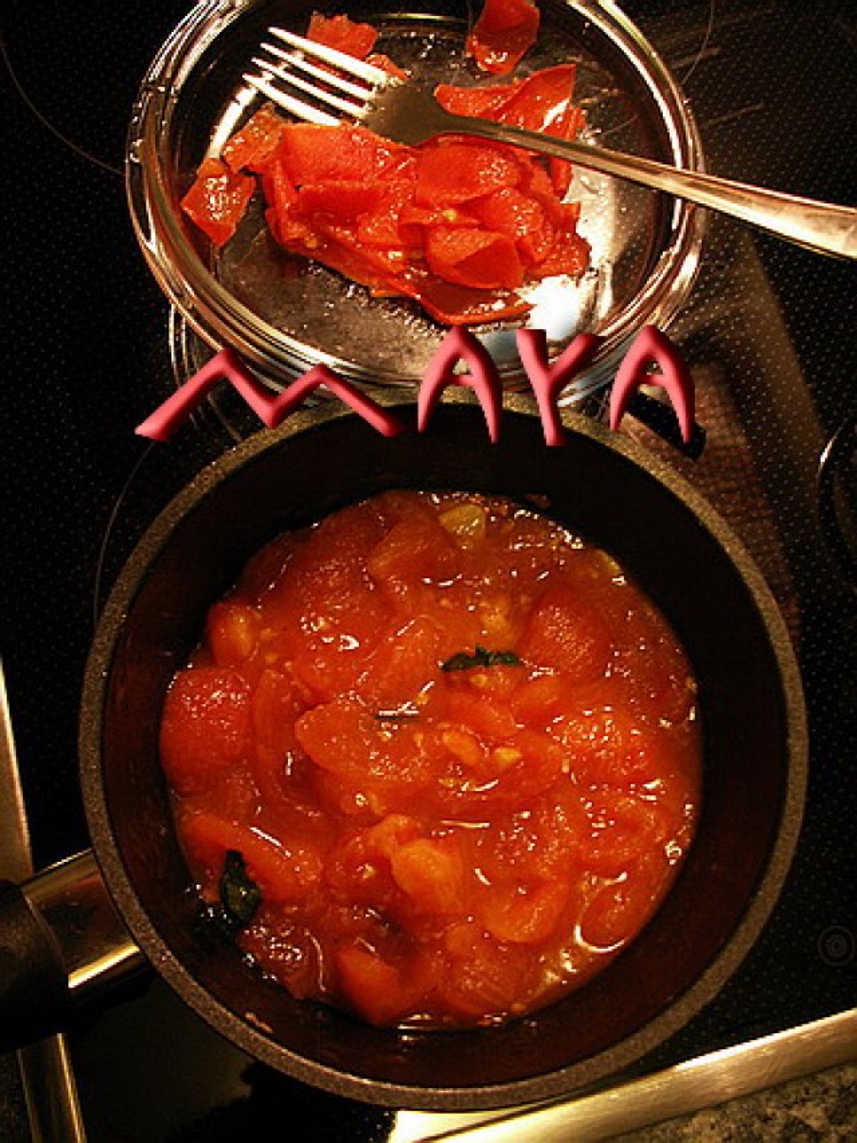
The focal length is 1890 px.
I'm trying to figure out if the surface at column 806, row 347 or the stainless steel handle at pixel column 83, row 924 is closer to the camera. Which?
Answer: The stainless steel handle at pixel column 83, row 924
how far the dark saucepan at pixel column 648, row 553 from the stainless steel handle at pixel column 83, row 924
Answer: 7.2 in
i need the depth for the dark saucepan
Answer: 20.8 in
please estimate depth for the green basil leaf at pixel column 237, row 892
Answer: 19.8 in
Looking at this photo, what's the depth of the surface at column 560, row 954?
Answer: 20.0 in
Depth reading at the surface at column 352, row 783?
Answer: 19.8 in
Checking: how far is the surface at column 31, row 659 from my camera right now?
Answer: 22.5 in
